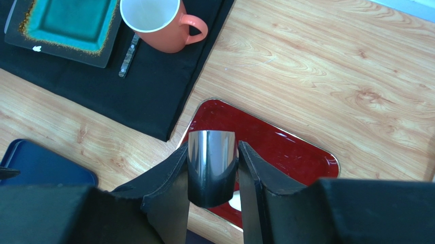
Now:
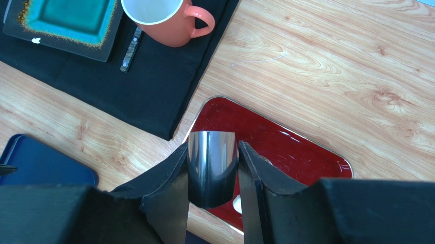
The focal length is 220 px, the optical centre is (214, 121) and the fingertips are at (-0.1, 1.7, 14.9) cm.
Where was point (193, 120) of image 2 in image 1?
[189, 122]
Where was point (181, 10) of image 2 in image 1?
[177, 19]
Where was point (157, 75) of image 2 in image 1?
[153, 79]
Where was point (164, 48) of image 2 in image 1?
[160, 54]
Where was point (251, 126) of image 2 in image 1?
[244, 126]
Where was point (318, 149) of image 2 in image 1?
[308, 146]
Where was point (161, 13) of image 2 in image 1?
[158, 21]
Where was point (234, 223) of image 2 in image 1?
[230, 219]
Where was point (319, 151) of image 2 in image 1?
[309, 148]
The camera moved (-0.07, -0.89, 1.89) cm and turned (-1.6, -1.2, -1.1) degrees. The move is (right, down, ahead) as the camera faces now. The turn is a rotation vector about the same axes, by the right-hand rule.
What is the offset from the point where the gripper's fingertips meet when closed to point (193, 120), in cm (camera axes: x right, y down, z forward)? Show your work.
Same point in image 1: (189, 122)
Lens distortion: small
Corrected for the turn = (189, 122) rotated by (1.6, 1.2, 1.1) degrees = (194, 115)
Parallax in y = 115 − 120 = -5 px, too small to triangulate
Depth ≈ 35.6 cm
Right of the camera = (x − centre x) × depth / focal length = (193 − 214) × 35.6 / 220 = -3.4 cm
Down from the camera = (y − centre y) × depth / focal length = (120 − 121) × 35.6 / 220 = -0.2 cm
From the fingertips = (right, down, depth) − fingertips = (-3.4, -0.2, 35.6) − (-0.1, 1.7, 14.9) = (-3.3, -1.9, 20.7) cm
Between the fingers? no
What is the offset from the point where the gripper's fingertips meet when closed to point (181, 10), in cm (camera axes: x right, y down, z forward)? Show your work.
Same point in image 1: (177, 19)
Lens distortion: small
Corrected for the turn = (177, 19) rotated by (1.6, 1.2, 1.1) degrees = (183, 11)
Parallax in x = 183 − 181 = 2 px, too small to triangulate
Depth ≈ 26.5 cm
Right of the camera = (x − centre x) × depth / focal length = (181 − 214) × 26.5 / 220 = -4.0 cm
Down from the camera = (y − centre y) × depth / focal length = (10 − 121) × 26.5 / 220 = -13.4 cm
From the fingertips = (right, down, depth) − fingertips = (-4.0, -13.4, 26.5) − (-0.1, 1.7, 14.9) = (-3.9, -15.1, 11.6) cm
Between the fingers? no
